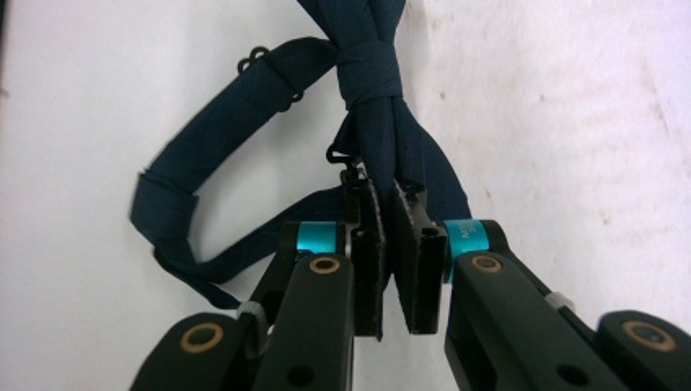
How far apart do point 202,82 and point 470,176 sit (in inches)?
4.44

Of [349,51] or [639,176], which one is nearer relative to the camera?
[349,51]

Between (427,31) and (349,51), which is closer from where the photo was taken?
(349,51)

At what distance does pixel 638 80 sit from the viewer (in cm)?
13.5

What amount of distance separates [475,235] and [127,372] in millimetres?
127

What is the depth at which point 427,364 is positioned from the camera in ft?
0.391

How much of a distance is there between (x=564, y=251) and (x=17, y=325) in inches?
7.88

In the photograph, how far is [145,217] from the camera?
13.0 cm

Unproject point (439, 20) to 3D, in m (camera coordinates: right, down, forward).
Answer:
(0.038, -0.072, 0.145)

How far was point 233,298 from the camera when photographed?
0.116 metres

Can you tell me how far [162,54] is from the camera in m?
0.148

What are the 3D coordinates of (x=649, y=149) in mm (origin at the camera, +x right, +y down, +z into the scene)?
(112, -17, 130)

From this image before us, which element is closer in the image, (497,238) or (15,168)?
(497,238)

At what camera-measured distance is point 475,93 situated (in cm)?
13.7

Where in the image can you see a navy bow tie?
(370, 98)

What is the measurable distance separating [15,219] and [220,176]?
83 mm

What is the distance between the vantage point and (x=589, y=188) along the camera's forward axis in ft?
0.420

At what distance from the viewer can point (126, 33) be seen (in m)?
0.152
